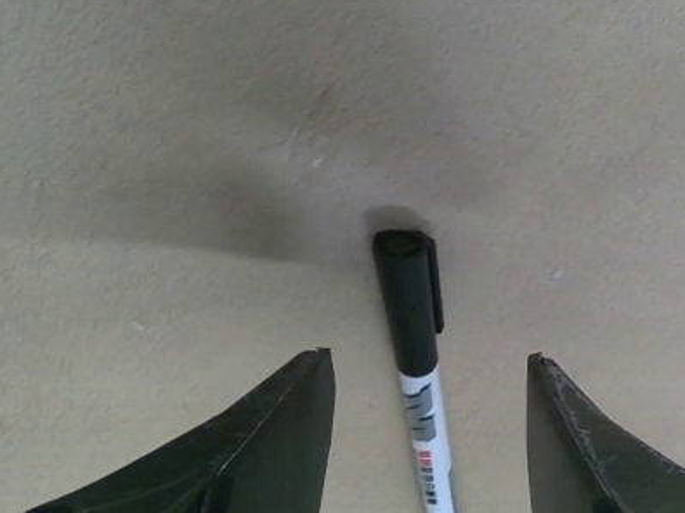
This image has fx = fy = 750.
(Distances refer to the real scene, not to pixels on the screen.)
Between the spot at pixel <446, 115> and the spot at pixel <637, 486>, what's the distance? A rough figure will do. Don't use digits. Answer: Eighty-nine millimetres
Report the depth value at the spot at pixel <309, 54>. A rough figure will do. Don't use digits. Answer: One hundred thirty-seven millimetres
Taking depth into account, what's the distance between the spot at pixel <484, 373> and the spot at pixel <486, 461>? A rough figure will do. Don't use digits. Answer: Forty-five millimetres
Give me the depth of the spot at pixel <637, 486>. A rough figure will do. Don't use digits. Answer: Eighty millimetres
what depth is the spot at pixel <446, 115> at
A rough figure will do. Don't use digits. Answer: One hundred forty-nine millimetres
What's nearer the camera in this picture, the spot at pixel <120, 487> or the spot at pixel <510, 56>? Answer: The spot at pixel <120, 487>
